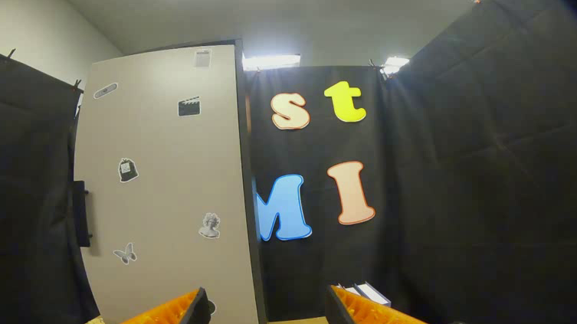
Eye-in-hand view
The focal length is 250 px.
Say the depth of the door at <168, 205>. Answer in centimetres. 37cm.
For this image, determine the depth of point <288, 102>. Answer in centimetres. 113cm.
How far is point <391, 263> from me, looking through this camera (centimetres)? 87cm.
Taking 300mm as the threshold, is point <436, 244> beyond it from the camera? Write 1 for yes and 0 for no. 1
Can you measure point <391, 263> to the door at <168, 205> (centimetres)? 89cm.
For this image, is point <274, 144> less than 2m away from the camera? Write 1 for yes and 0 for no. 1
